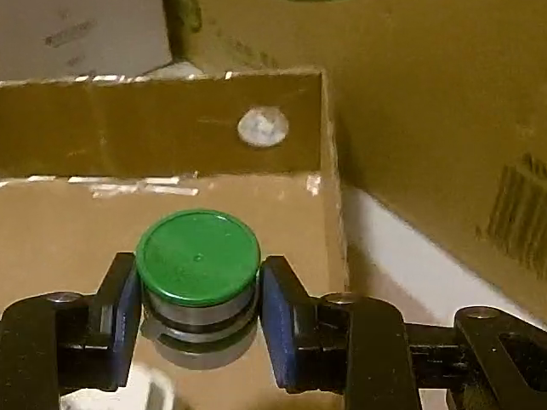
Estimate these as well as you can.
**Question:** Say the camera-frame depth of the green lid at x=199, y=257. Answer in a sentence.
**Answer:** The green lid at x=199, y=257 sits 129 millimetres from the camera.

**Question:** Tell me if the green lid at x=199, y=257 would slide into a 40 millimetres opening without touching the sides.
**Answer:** yes

